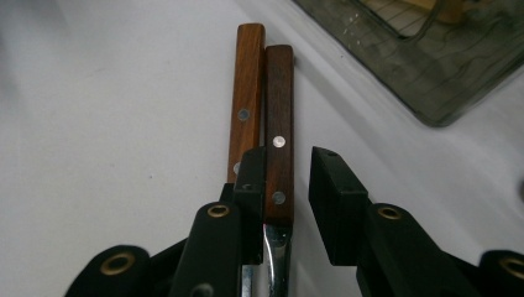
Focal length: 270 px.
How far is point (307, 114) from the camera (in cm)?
14.3
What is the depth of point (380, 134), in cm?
13.6
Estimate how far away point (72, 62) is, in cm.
16.8
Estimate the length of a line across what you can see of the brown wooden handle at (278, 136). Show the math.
True span ~ 1.2 cm
Opposite edges: (266, 136), (292, 136)
Apparent span = 292 - 266 = 26 px
